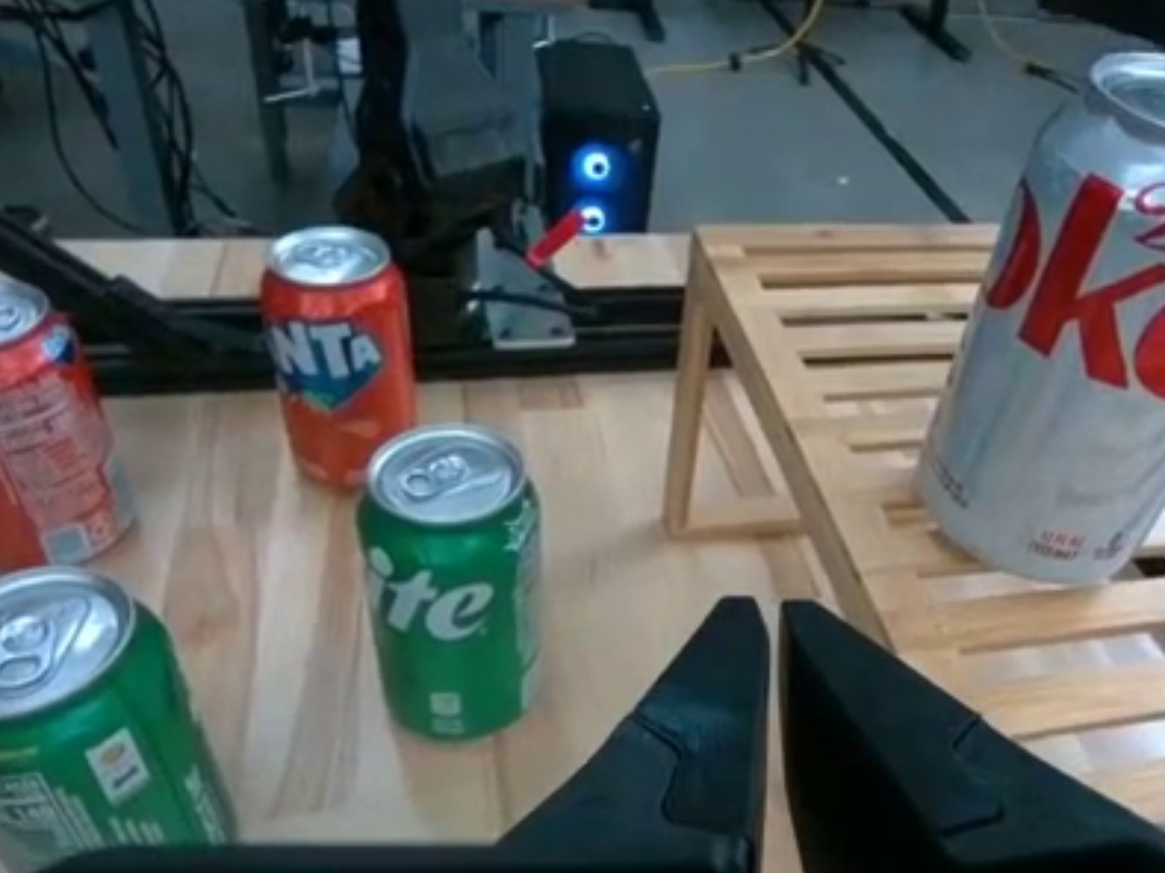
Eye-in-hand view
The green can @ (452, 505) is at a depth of 32 cm.
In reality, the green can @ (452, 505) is 6 cm wide.
